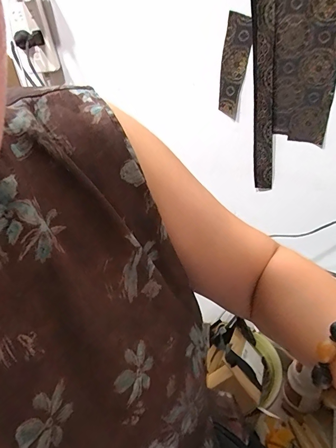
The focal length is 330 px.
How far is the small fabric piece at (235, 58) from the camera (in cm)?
61.2
